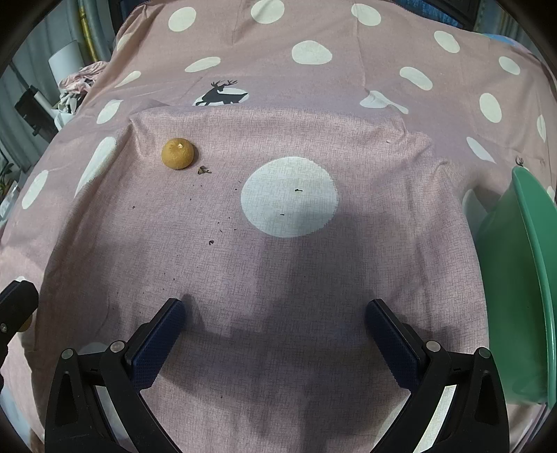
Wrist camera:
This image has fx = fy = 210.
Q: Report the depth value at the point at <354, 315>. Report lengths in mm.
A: Looks like 105 mm.
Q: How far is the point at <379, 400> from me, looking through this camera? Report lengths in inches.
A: It's roughly 3.1 in from the lens.
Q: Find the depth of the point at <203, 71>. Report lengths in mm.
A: The camera is 262 mm from the point at <203, 71>.
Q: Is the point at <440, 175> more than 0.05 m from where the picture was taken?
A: Yes
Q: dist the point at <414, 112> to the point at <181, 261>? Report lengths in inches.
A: approx 12.5 in
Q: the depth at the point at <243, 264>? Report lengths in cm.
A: That's 12.2 cm.
